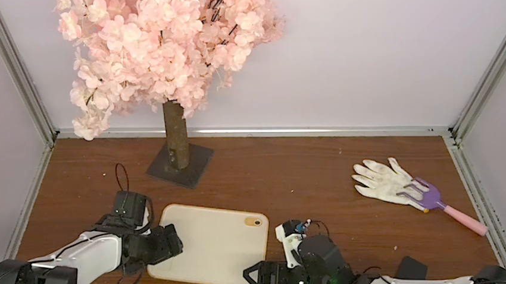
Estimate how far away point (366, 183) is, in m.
1.11
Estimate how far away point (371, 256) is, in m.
0.99
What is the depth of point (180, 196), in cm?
110.3
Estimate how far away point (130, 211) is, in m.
0.78
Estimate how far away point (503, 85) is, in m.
1.09
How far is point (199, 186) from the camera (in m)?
1.13
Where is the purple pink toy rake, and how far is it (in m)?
(431, 199), 1.068 m
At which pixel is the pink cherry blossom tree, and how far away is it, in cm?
(157, 42), 65.8 cm
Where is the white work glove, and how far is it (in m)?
(375, 180), 1.122 m
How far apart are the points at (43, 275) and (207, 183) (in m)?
0.67
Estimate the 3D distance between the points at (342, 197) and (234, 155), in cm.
31.0
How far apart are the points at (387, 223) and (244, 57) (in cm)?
54.3
